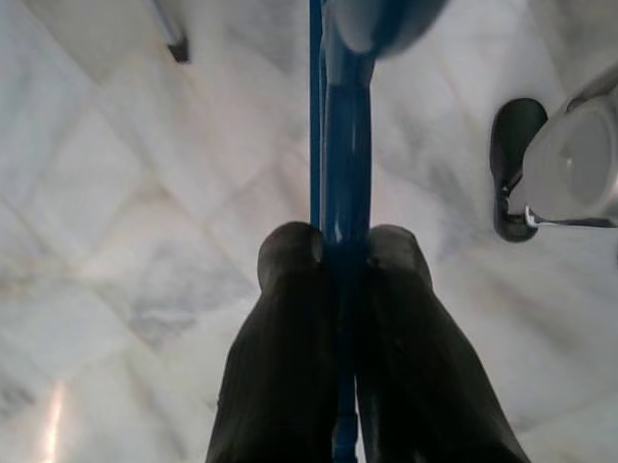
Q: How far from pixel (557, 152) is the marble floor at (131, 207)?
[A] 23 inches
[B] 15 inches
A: A
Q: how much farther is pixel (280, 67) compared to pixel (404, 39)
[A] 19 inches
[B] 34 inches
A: A
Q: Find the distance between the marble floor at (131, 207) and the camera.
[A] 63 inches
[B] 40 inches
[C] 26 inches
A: C
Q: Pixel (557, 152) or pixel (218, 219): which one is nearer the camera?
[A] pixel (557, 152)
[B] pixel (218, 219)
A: A
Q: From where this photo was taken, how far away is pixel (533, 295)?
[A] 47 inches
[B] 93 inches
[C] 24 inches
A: C
